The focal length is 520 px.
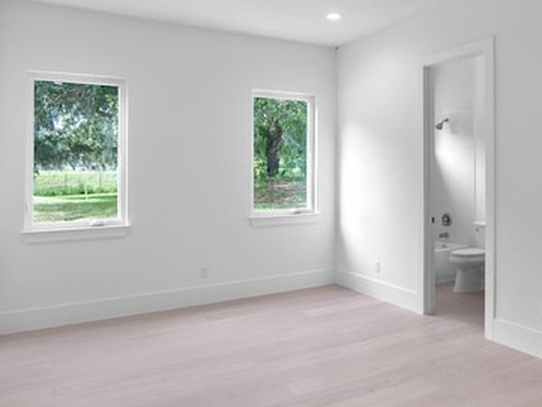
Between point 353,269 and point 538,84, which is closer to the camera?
point 538,84

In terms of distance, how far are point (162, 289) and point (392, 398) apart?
9.02ft

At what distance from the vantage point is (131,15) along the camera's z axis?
4.85 meters

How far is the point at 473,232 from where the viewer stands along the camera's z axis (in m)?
5.79

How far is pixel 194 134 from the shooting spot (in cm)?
521

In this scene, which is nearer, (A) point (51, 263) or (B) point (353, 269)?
(A) point (51, 263)

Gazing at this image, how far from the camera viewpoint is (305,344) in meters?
4.03

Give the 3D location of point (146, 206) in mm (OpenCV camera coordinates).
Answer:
(-1141, 14, 5060)

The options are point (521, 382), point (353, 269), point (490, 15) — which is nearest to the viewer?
point (521, 382)

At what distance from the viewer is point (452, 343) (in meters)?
3.88

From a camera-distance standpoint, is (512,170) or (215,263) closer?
(512,170)

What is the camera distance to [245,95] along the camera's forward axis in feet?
17.8

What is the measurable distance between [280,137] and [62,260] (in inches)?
95.9

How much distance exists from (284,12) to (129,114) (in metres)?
1.70

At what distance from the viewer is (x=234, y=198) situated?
215 inches

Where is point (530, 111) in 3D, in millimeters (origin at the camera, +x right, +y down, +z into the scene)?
(1828, -641, 3420)

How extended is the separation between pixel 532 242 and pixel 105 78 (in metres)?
3.87

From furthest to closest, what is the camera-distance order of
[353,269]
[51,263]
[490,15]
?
[353,269], [51,263], [490,15]

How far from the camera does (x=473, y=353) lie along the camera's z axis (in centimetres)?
364

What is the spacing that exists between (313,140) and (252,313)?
2058mm

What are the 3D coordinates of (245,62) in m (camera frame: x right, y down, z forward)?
(-0.26, -1.49, 5.41)

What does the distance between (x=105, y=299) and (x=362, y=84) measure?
10.7ft

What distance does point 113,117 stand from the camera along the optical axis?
499 cm
